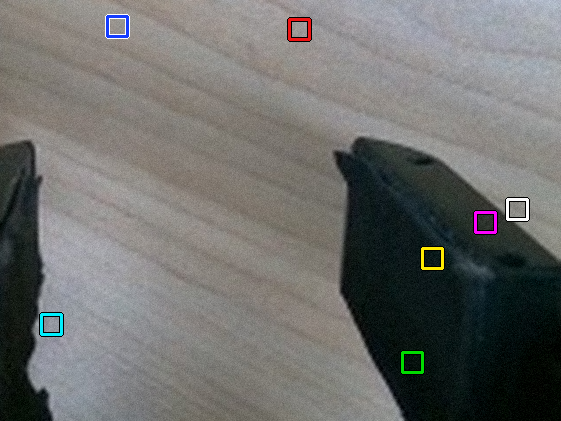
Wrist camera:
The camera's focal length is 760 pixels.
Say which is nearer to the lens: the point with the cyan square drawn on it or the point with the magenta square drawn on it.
point with the magenta square drawn on it
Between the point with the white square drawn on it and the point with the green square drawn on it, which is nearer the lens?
point with the green square drawn on it
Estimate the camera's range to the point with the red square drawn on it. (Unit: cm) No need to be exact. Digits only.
16
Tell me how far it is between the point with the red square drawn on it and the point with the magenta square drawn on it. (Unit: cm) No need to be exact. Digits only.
9
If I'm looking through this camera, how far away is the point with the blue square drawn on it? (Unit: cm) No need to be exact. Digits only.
15
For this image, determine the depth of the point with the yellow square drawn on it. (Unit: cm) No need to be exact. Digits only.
8
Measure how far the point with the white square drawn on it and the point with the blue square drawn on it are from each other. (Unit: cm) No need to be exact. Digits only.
9
